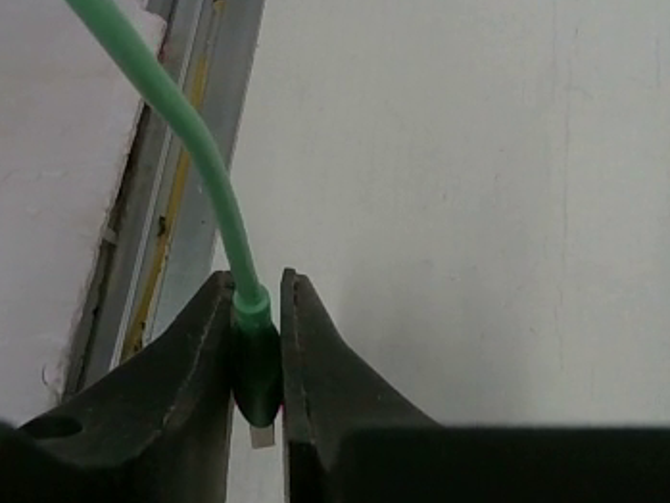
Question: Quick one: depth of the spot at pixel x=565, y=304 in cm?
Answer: 18.5 centimetres

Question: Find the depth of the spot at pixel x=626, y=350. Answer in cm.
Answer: 17.8 centimetres

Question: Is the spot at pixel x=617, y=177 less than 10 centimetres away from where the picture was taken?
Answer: no

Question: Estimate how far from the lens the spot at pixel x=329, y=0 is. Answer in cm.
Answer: 23.3 centimetres

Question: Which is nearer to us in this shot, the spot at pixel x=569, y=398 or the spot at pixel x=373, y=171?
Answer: the spot at pixel x=569, y=398

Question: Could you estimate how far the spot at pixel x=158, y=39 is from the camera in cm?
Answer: 24.9 centimetres

